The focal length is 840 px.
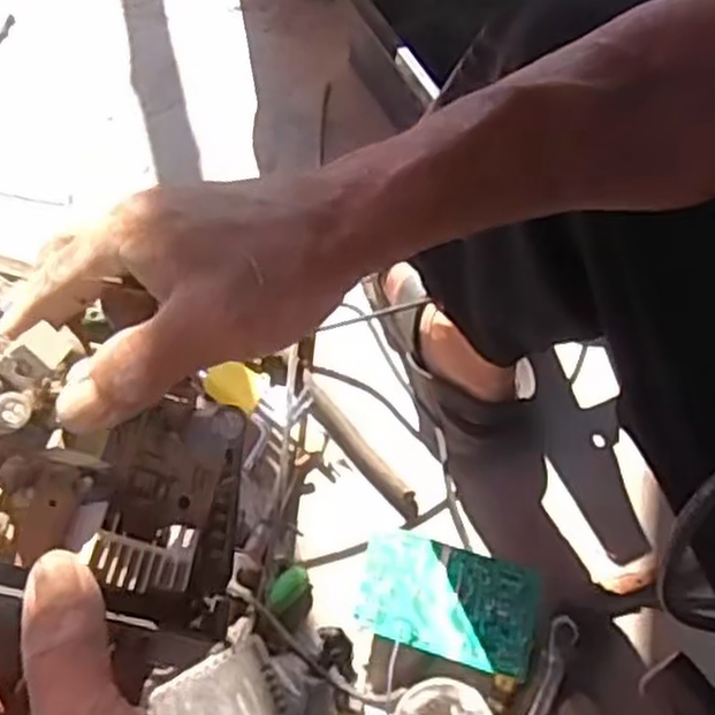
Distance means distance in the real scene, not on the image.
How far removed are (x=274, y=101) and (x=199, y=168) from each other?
4.98 inches

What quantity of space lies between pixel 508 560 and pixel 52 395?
1.869 feet

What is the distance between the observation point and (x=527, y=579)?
2.518ft

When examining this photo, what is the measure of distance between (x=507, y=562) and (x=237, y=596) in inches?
9.30

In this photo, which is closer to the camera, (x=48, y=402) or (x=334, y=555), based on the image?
(x=48, y=402)

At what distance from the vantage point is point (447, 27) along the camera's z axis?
100.3 centimetres

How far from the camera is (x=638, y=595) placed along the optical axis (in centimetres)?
79.5

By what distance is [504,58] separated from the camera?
44.3cm

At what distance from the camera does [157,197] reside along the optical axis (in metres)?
0.29

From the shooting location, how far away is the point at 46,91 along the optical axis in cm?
104.2

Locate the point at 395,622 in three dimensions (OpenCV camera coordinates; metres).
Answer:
(0.029, 0.213, 0.745)

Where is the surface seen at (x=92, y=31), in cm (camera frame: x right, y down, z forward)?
(-37.0, -45.7, 109.6)

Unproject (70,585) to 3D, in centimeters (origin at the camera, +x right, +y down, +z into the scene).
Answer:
(-9.1, 6.9, 27.4)

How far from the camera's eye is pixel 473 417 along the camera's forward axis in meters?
0.81

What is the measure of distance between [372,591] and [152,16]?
0.78 meters

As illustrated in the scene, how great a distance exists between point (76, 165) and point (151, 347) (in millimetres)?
787

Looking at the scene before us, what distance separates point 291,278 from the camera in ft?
0.93

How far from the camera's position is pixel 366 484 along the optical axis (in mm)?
833

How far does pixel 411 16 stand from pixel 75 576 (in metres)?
0.88
